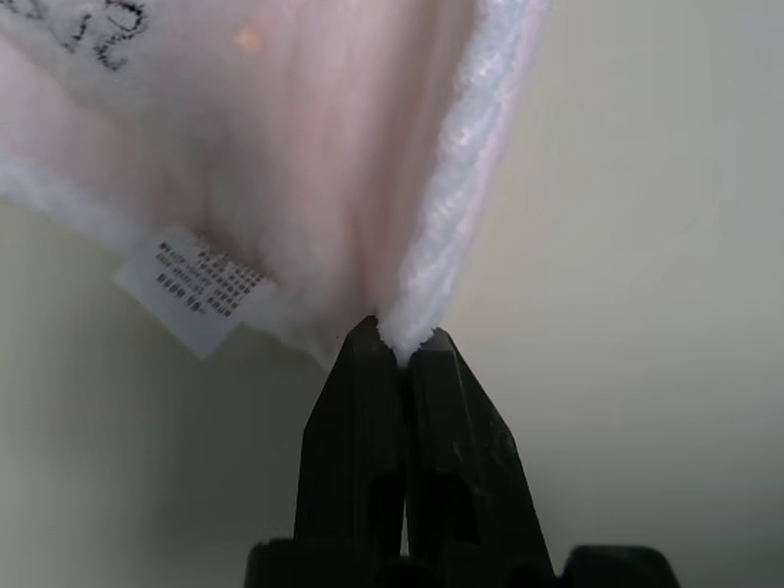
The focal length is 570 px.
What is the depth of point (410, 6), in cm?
11.3
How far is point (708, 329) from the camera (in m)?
0.151
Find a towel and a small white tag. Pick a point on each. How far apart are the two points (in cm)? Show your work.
Towel: at (291, 93), depth ≈ 12.1 cm
Small white tag: at (199, 291), depth ≈ 13.1 cm
Offset in the image plane ≈ 4.8 cm
Depth offset = 13.1 - 12.1 = 1.0 cm
Straight-line distance = sqrt(offset in the image plane^2 + depth offset^2) = sqrt(4.8^2 + 1.0^2) = 4.9 cm
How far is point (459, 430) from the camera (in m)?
0.079
